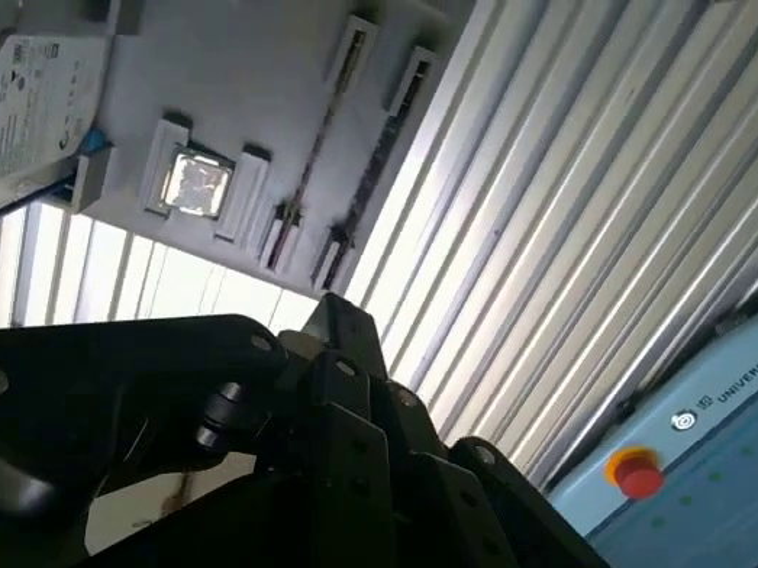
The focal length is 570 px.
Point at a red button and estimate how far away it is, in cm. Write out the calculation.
Pixel: (641, 471)
Edges: (624, 460), (652, 495)
Span in pixels = √((652 − 624)² + (495 − 460)²) = 45 px
Actual span ≈ 3.1 cm
Depth = focal length × actual span / span in pixels = 570 × 3.1 / 45 = 39.3 cm
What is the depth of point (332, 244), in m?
0.336
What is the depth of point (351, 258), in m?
0.365
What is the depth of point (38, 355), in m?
0.083
